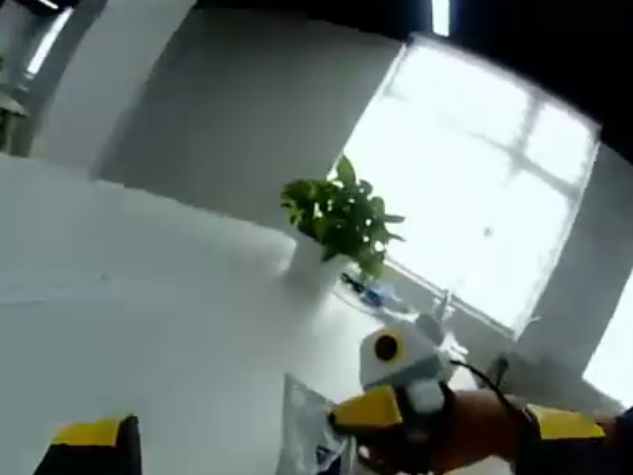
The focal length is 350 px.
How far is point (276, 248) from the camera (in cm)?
137.6
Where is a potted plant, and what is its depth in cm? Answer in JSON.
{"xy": [341, 219], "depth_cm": 92.1}
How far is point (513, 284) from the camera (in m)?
2.158
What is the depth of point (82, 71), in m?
1.683
